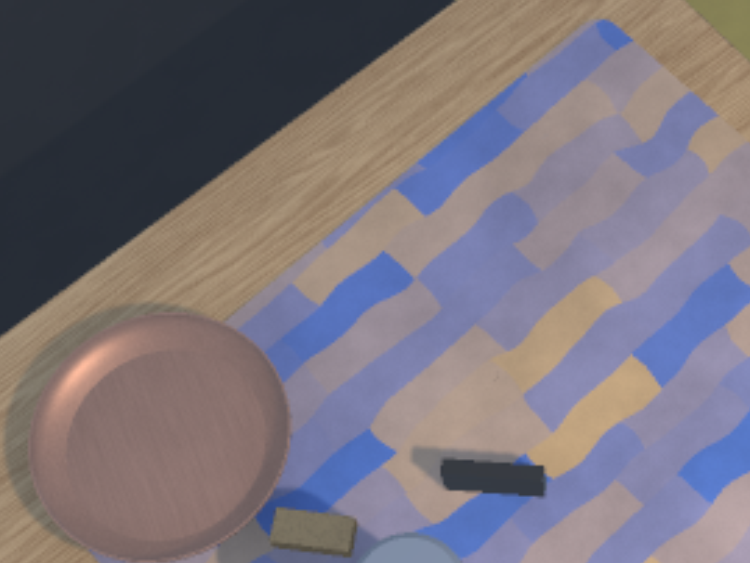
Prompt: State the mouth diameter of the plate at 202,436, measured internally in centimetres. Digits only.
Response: 16.5

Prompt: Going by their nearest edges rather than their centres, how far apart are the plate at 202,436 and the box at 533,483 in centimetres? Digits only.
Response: 9.8

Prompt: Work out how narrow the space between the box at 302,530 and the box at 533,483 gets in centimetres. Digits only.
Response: 5.8

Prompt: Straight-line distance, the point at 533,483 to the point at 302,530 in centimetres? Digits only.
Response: 14.6

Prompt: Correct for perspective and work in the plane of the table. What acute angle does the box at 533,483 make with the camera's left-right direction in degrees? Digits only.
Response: 7

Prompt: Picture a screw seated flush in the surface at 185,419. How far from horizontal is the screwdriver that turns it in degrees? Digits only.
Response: 90

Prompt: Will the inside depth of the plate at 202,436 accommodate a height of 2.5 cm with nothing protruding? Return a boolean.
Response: False

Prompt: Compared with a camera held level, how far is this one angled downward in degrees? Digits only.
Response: 64

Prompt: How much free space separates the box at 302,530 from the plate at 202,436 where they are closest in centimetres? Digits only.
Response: 0.6

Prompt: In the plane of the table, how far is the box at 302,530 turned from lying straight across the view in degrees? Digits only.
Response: 10

